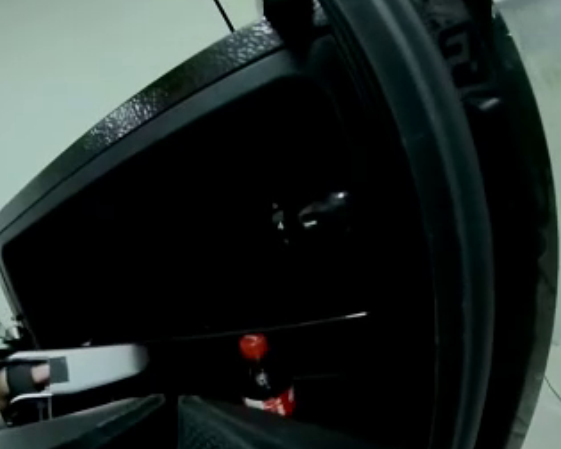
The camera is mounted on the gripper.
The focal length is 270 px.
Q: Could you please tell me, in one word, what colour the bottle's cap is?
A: Red
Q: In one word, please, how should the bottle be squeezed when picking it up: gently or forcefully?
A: Gently
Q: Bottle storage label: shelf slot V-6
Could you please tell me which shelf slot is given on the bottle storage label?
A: The label gives shelf slot V-6.
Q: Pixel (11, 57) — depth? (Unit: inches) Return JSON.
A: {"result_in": 21.7}
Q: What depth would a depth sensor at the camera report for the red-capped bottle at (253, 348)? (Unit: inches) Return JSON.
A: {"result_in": 9.3}
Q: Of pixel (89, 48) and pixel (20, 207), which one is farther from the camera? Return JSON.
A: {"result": "pixel (89, 48)"}
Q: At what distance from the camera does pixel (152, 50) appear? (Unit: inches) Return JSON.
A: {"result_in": 32.8}
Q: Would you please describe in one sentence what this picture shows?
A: The picture shows a capped bottle in a very dark space with a curved dark frame around it, and the gripper's jaws at the bottom edge.
